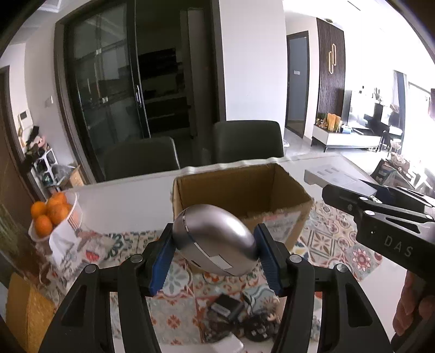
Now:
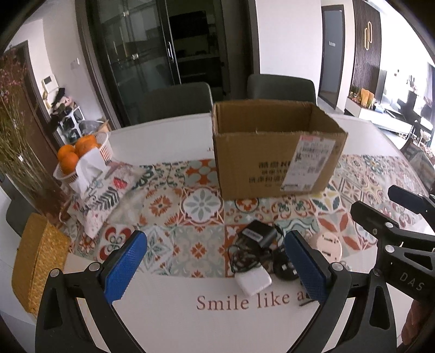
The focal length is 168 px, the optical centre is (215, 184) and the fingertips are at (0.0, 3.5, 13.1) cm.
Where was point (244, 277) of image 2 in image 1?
[218, 344]
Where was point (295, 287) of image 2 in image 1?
[268, 345]
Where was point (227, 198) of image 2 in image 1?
[194, 272]
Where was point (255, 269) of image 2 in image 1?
[227, 338]
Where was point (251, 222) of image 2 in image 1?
[219, 295]
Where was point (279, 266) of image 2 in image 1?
[249, 333]
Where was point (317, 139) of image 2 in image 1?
[281, 216]
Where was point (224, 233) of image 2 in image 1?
[195, 305]
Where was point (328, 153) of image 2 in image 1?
[293, 223]
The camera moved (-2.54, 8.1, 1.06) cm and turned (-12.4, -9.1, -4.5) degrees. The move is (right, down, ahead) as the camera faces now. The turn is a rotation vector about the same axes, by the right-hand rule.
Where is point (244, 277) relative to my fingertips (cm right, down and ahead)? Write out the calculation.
In image 1: (218, 344)
Lens distortion: too large to triangulate
Depth ≈ 21.5 cm
Right of the camera ≈ 4.2 cm
Down from the camera ≈ 13.5 cm
From the fingertips = (right, down, depth) − fingertips = (4.2, 13.5, 21.5) − (0.0, 3.5, 13.1) = (4.2, 10.0, 8.4) cm
Between the fingers? no
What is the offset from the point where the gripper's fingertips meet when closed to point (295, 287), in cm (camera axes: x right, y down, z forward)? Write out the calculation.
In image 1: (268, 345)
Lens distortion: too large to triangulate
Depth ≈ 21.2 cm
Right of the camera ≈ 13.0 cm
Down from the camera ≈ 16.9 cm
From the fingertips = (right, down, depth) − fingertips = (13.0, 16.9, 21.2) − (0.0, 3.5, 13.1) = (13.0, 13.4, 8.1) cm
Between the fingers? no
